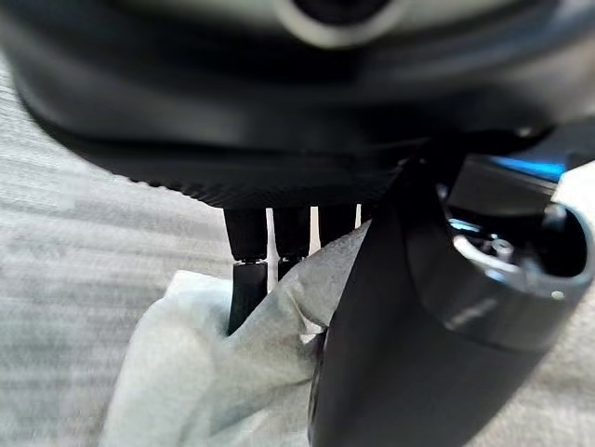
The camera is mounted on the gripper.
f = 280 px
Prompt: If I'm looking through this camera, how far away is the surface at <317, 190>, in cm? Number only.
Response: 8.2

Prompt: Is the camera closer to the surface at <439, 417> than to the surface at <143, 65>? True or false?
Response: False.

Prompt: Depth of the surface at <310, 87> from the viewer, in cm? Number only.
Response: 4.7

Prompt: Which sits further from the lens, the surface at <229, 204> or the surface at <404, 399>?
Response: surface at <229, 204>

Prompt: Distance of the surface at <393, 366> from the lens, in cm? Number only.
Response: 6.5

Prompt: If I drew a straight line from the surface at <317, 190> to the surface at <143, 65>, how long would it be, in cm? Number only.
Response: 4.9

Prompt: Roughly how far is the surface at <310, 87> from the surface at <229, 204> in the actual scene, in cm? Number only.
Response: 6.1

